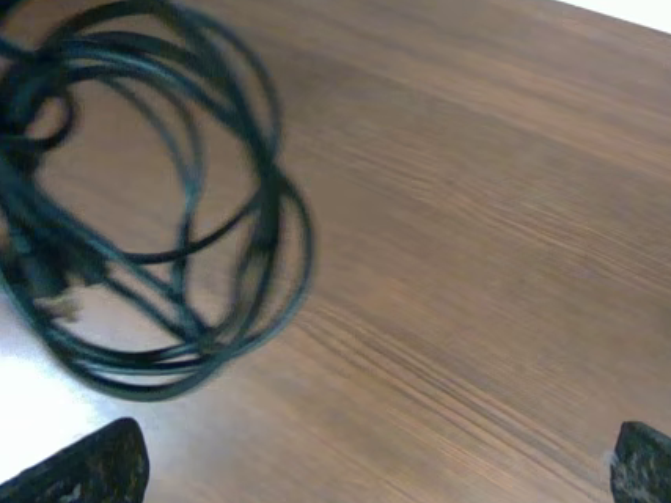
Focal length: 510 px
lens-to-point (352, 257) distance:
18.9 inches
depth at point (635, 500):
3.2 inches
point (401, 481) range from camera:
16.3 inches
